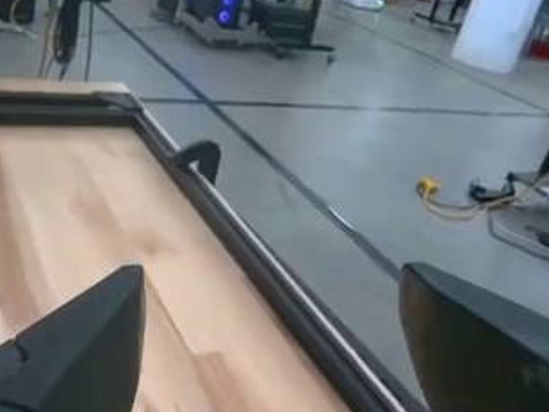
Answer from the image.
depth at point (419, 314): 100 millimeters
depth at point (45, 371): 64 millimeters
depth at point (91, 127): 774 millimeters
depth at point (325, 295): 2155 millimeters
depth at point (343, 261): 2404 millimeters
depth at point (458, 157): 3829 millimeters
